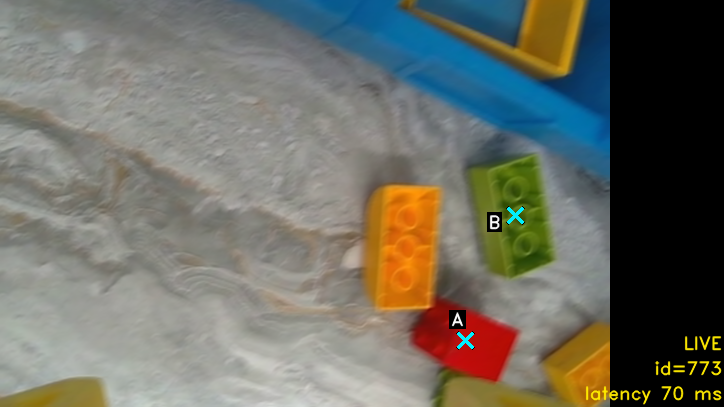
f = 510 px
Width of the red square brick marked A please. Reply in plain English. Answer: Somewhere near 1.3 inches.
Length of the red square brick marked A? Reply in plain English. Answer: It comes to about 2.0 inches.
